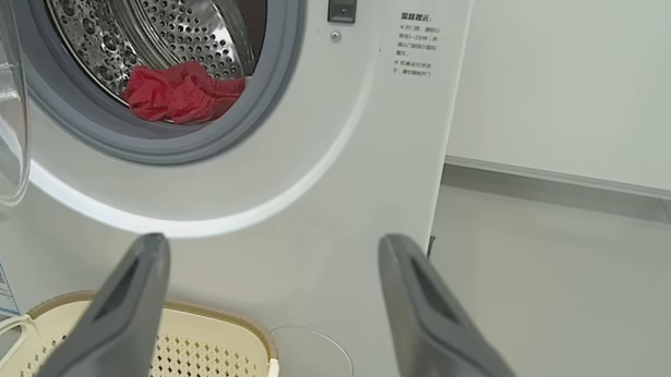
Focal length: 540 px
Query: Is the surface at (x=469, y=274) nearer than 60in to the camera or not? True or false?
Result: True.
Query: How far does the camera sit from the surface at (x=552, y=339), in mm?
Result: Close to 774mm.
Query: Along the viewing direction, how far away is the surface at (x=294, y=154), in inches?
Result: 18.5in.
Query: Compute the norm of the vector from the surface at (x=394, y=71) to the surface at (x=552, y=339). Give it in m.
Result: 0.532m
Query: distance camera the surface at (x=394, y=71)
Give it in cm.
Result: Its depth is about 40.3cm.
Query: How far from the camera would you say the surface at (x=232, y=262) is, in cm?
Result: Maybe 52.4cm.
